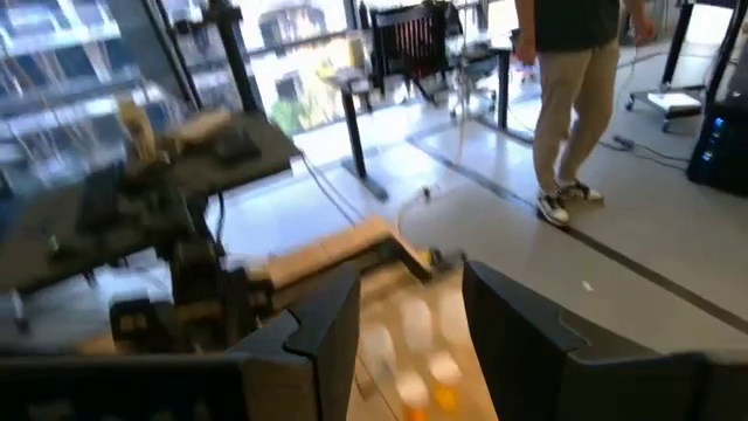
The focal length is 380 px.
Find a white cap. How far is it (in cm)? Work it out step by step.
Position in the image: (411, 386)
Opposite edges: (397, 390), (427, 390)
Size in pixels = 427 - 397 = 30 px
Physical size ≈ 2.7 cm
Distance from the camera = focal length × physical size / size in pixels = 380 × 2.7 / 30 = 34.2 cm
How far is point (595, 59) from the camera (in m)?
1.73
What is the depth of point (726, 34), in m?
2.50
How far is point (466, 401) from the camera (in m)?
0.39
